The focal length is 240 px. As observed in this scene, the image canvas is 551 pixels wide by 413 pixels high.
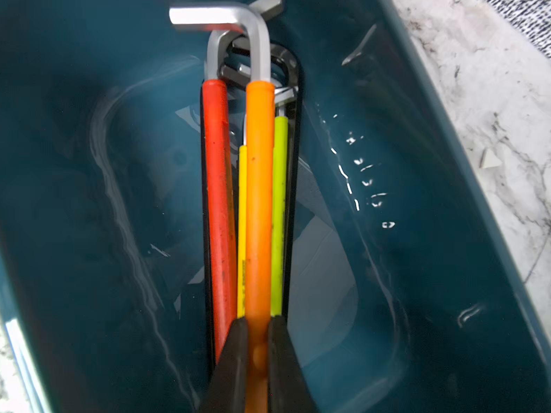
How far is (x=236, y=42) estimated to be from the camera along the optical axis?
0.10 m

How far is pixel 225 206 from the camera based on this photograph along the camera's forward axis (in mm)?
106

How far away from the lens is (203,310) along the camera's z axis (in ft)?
0.44

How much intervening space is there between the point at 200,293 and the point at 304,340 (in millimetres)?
68

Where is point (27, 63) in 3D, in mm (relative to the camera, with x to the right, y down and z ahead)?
(-90, -48, 77)

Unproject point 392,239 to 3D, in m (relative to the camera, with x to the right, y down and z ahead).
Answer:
(0.068, 0.018, 0.145)

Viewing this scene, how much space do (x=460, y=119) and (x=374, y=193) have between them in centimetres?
10.7

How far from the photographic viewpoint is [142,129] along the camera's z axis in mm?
130

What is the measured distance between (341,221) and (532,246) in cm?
15.2

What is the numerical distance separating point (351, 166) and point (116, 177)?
0.14 meters

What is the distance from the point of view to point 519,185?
193 millimetres

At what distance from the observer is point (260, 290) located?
83 millimetres

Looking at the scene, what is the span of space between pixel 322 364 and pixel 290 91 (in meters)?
0.15

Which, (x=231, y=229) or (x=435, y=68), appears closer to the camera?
(x=231, y=229)

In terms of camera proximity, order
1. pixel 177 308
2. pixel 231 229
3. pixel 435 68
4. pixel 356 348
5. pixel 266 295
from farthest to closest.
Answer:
pixel 435 68
pixel 356 348
pixel 177 308
pixel 231 229
pixel 266 295

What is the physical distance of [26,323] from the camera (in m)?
0.07

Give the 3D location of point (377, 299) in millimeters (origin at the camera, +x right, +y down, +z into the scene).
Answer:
(63, 54, 155)

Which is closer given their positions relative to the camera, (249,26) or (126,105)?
(249,26)

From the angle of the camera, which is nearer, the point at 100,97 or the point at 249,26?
the point at 249,26

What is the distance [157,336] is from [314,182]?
4.84 inches

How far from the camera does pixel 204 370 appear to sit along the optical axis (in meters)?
0.13

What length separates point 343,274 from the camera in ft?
0.50

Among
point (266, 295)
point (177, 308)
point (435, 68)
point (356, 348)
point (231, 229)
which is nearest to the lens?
point (266, 295)
